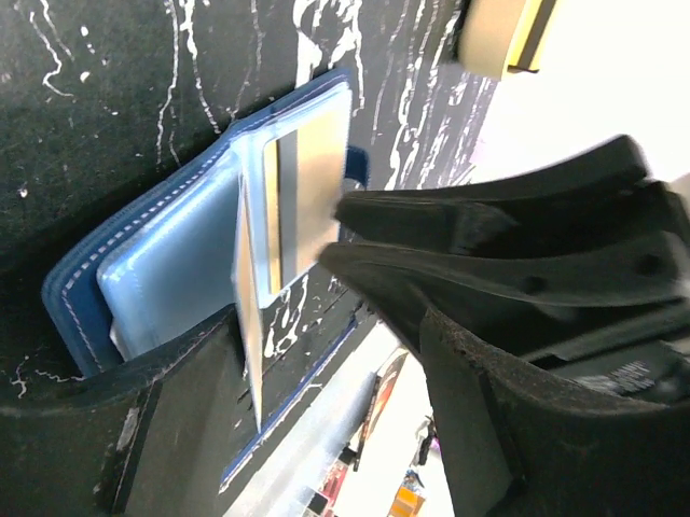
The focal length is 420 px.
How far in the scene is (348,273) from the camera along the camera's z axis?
172 mm

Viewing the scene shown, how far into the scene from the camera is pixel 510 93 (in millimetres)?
647

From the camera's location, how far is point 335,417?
1.852 feet

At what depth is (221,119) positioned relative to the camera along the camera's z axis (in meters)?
0.138

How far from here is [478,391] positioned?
0.293 ft

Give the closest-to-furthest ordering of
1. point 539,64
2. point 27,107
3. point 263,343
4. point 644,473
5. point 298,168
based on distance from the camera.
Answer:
point 644,473, point 27,107, point 298,168, point 263,343, point 539,64

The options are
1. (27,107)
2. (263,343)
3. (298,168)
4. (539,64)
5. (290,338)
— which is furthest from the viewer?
(539,64)

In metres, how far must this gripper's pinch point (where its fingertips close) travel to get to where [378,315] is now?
0.039

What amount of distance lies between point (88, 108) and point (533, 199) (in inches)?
6.03

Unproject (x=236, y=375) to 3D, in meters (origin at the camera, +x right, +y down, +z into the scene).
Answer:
(-0.033, 0.037, 0.138)

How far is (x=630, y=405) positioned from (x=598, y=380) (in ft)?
0.415

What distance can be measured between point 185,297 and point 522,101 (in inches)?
26.08

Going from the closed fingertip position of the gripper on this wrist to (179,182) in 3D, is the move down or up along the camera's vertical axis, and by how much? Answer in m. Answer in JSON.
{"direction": "up", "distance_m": 0.041}

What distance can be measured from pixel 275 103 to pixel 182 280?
0.074m

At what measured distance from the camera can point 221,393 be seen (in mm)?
120

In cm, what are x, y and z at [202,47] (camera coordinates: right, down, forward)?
(-3.9, -6.1, 12.0)

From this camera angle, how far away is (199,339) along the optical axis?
109 millimetres

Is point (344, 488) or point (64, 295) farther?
point (344, 488)

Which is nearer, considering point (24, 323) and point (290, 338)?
point (24, 323)

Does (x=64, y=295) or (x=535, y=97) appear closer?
(x=64, y=295)

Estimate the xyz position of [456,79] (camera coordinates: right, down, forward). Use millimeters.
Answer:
(111, -169, 390)

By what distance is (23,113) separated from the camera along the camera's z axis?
8.6 centimetres

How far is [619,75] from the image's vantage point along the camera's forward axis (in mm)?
570

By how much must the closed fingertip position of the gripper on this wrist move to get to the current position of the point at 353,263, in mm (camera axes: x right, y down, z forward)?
(8, -18, 18)

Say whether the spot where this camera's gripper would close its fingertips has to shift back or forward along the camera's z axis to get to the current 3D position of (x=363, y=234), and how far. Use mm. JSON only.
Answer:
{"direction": "forward", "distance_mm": 46}

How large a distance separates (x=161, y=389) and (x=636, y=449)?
0.246 ft
